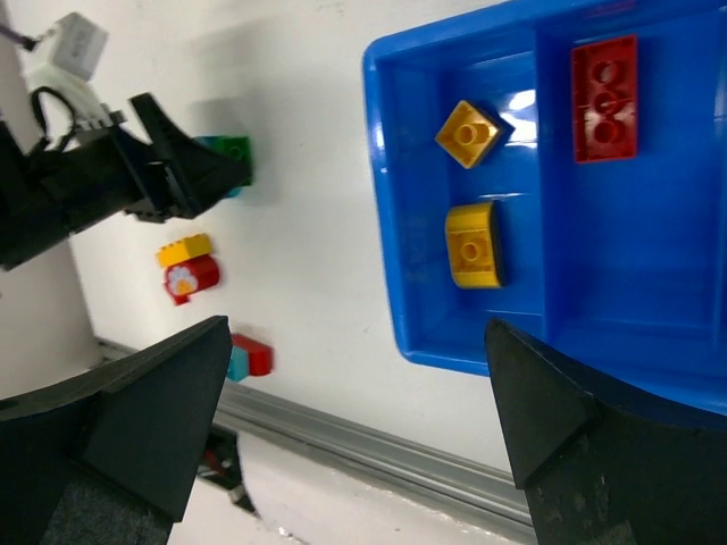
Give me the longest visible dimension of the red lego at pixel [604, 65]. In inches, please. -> ~2.5 in
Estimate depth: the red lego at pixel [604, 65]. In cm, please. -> ~24.0 cm
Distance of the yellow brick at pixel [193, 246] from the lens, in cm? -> ~49.2 cm
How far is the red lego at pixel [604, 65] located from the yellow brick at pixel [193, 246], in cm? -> ~42.0 cm
